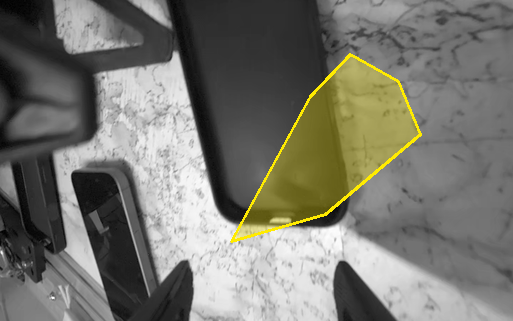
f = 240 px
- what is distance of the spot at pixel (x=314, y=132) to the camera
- 10.9 cm.
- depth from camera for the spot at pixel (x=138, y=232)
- 19.3 cm.
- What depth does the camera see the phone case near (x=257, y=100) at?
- 12.0 cm.
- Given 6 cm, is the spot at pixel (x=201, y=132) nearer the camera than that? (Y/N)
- N.
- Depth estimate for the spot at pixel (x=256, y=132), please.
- 12.5 cm.
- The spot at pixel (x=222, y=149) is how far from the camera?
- 13.8 cm.
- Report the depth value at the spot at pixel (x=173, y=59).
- 13.8 cm.
